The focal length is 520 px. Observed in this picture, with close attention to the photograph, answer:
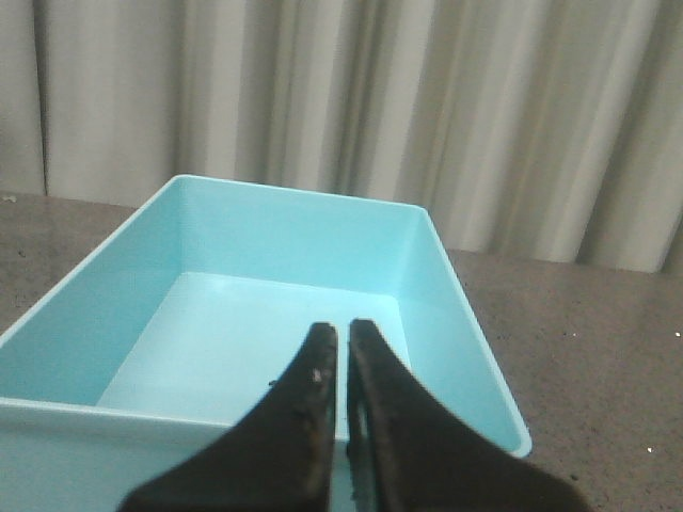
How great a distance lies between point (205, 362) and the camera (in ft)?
1.289

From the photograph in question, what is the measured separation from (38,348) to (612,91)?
2.067 feet

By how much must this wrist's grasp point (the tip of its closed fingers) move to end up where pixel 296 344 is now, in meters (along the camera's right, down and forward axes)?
(-0.038, 0.057, 0.316)

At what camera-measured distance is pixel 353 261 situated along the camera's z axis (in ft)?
1.690

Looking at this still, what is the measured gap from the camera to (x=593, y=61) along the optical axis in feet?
2.048

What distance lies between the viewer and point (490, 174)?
65.3 centimetres

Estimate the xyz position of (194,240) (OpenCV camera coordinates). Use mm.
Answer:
(-140, 5, 500)

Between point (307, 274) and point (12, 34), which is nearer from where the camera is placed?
point (307, 274)

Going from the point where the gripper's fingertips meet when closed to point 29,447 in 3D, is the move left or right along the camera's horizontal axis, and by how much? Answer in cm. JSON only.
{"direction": "left", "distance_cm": 12.7}

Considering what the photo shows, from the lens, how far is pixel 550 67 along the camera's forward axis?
0.630 meters

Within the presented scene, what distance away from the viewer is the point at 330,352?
0.313 ft

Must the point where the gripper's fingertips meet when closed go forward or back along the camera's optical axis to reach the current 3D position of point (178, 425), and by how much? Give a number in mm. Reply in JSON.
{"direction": "forward", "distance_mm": 94}

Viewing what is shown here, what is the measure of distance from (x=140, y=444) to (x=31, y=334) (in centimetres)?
8.5

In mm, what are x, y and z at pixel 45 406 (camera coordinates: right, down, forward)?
(-116, 67, 207)

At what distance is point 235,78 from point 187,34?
7.6cm

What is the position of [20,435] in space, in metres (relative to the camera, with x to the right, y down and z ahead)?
(-0.129, 0.081, 0.214)

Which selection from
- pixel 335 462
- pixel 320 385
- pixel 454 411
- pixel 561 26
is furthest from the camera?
pixel 561 26

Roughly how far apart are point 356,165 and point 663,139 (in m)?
0.376

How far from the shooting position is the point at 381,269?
51.9 centimetres

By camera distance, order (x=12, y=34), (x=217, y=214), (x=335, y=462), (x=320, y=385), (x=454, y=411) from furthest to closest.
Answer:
(x=12, y=34), (x=217, y=214), (x=454, y=411), (x=320, y=385), (x=335, y=462)

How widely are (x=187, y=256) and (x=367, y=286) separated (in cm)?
17.8

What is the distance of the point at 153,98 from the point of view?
597 millimetres

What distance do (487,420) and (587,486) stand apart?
140 millimetres

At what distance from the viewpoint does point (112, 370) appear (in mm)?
358

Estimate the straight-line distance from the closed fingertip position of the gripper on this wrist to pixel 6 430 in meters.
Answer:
0.170

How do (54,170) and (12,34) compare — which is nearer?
(12,34)

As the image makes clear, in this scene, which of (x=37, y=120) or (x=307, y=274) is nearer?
(x=307, y=274)
